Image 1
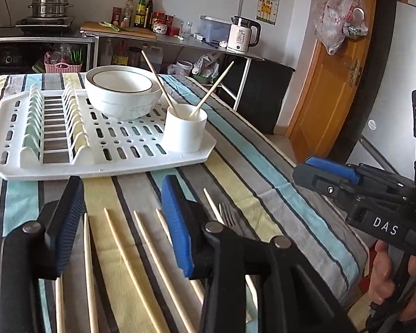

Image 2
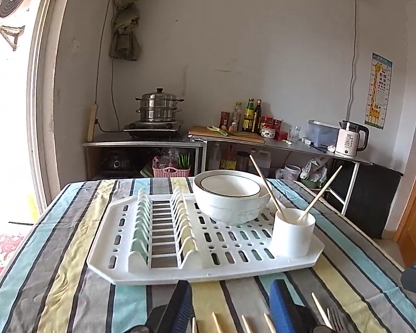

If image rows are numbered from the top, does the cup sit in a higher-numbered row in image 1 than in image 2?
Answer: no
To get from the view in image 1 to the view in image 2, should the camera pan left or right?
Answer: left
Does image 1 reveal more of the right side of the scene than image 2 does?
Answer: yes
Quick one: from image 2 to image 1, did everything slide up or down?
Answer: up
